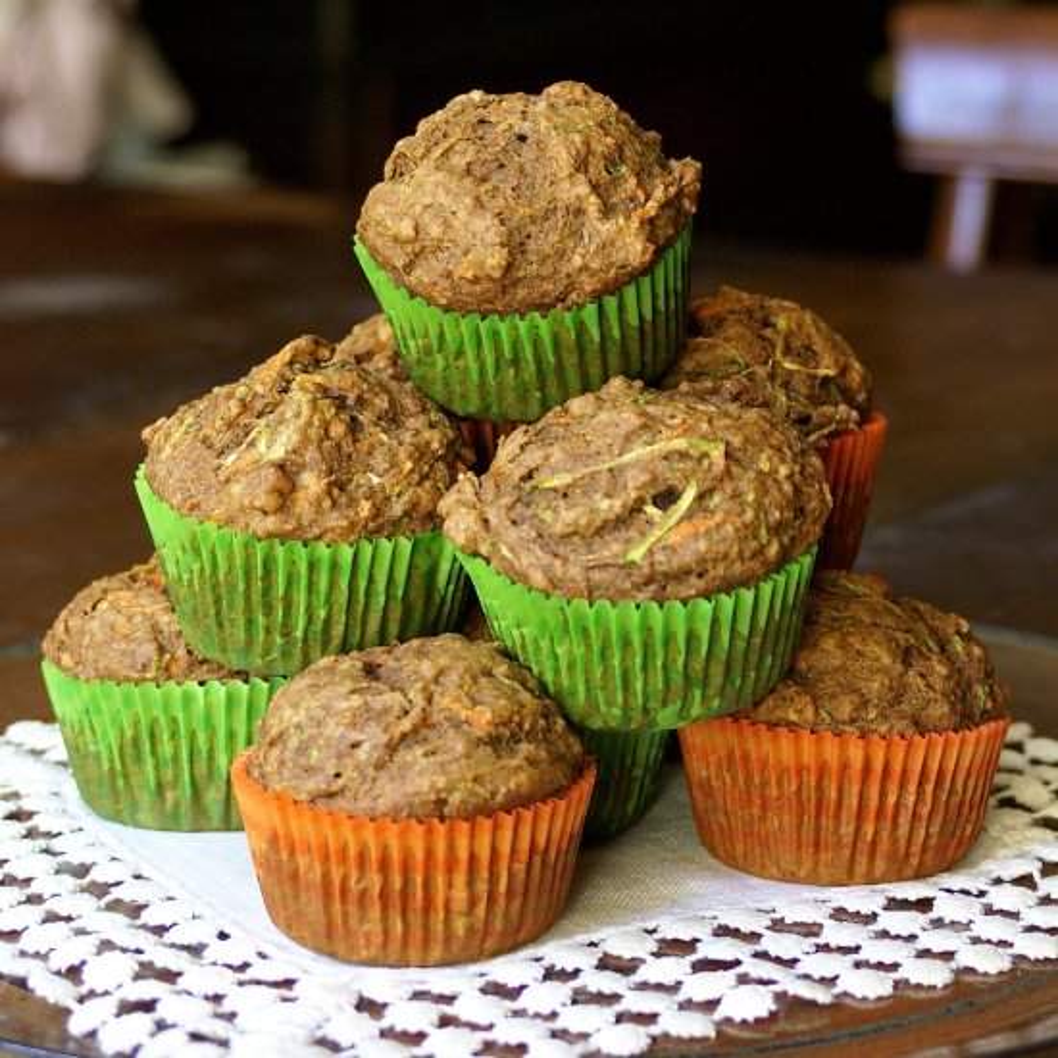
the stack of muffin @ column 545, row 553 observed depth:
55.0 cm
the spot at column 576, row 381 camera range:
59.7 cm
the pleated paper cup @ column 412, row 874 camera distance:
53.5 cm
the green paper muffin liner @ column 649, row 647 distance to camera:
55.1 cm
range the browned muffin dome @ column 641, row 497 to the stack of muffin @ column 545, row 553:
2.2 cm
